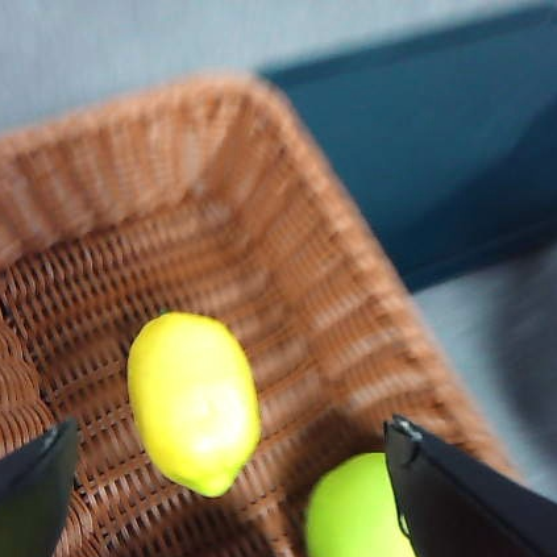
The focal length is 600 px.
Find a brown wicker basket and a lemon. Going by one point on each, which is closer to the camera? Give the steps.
Brown wicker basket: pixel (107, 198), depth ≈ 30.8 cm
Lemon: pixel (194, 402), depth ≈ 23.9 cm
Comparison: 23.9 < 30.8
Answer: lemon
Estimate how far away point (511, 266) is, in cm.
35.2
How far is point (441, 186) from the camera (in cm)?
36.2
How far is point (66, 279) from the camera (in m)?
0.306
